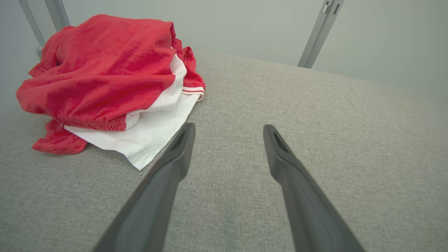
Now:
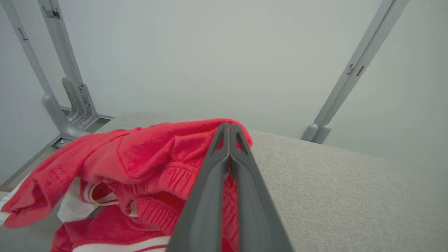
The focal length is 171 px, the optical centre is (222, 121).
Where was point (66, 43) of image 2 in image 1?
out of view
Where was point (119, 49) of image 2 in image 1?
out of view
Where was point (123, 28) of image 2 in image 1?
out of view
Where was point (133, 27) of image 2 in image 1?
out of view
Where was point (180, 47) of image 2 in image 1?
out of view
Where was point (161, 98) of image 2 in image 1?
hidden
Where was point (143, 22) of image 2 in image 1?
out of view
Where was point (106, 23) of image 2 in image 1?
out of view
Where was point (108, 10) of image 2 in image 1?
out of view
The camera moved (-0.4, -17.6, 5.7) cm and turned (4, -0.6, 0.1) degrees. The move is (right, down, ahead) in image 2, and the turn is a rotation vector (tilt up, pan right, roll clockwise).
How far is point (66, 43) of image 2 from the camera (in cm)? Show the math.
In image 1: out of view, so can't triangulate
Estimated depth ≈ 42.7 cm
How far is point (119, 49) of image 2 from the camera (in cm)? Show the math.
In image 1: out of view, so can't triangulate
Estimated depth ≈ 44.6 cm
